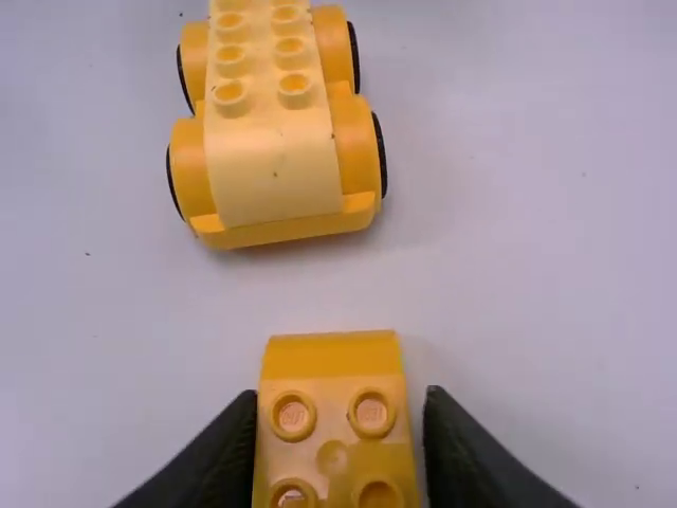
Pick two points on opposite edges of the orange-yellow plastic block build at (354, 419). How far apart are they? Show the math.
True span: about 3.0 cm
Edges: (258, 419), (408, 419)
Span in the image = 408 - 258 = 150 px
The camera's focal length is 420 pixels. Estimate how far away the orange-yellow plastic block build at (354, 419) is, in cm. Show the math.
Depth = focal length * true span / span in the image = 420 * 3.0 / 150 = 8.4 cm
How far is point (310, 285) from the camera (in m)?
0.122
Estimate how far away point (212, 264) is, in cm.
12.8
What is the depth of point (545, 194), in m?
0.135
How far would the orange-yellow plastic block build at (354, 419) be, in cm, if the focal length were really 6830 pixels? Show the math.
Depth = focal length * true span / span in the image = 6830 * 3.0 / 150 = 136.6 cm
